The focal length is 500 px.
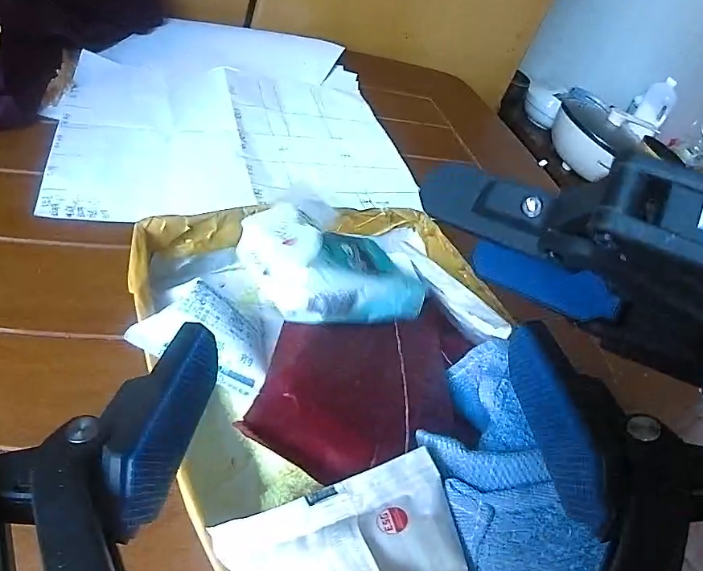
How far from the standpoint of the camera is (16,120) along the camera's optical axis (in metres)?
0.291

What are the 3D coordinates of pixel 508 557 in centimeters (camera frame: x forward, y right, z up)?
(12.6, 4.5, -8.3)

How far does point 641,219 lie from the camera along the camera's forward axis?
0.079 meters

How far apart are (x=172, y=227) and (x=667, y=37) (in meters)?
1.974

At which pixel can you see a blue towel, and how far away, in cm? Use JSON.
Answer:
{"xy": [508, 524], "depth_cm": 12.9}

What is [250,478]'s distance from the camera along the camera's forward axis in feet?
0.685

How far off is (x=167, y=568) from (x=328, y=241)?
0.159 metres

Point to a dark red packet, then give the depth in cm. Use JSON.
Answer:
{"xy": [355, 396], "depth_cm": 16.7}

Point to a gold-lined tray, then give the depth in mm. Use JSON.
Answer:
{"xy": [146, 235], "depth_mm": 221}

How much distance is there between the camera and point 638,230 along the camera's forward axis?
7.8cm

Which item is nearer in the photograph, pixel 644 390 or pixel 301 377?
pixel 301 377

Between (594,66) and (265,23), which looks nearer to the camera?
(265,23)

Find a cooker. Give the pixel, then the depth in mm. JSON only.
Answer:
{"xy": [589, 138], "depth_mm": 1017}

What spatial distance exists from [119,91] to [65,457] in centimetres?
38.1

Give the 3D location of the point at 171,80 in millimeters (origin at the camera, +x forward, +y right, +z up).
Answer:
(399, -165, 180)

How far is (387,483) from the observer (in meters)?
0.142

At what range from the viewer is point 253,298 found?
20.8 cm

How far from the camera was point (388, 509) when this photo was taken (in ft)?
0.453

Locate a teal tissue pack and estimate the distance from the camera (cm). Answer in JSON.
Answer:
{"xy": [355, 275], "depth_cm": 20.3}

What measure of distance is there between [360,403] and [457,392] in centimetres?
3.5

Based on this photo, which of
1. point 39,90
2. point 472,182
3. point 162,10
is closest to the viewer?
point 472,182

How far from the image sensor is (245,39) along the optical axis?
49.4 cm
